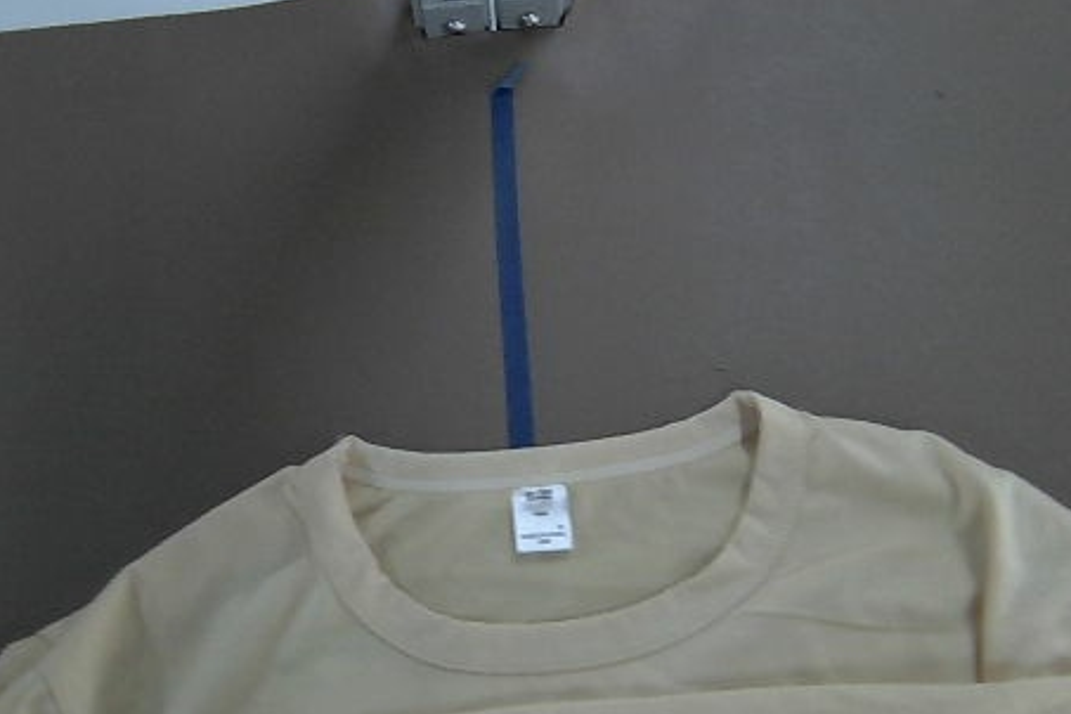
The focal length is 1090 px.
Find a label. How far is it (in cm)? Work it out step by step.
Pixel: (544, 521)
Opposite edges: (540, 485), (544, 551)
Size in the image = sqrt((544 - 540)^2 + (551 - 485)^2) = 66 px
Actual size: about 2.5 cm
Distance = focal length * actual size / size in the image = 1090 * 2.5 / 66 = 41.3 cm
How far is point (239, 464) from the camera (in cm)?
43.3
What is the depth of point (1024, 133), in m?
0.452
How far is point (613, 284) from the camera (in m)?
0.445
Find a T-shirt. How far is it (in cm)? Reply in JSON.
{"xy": [748, 660], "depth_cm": 39.1}
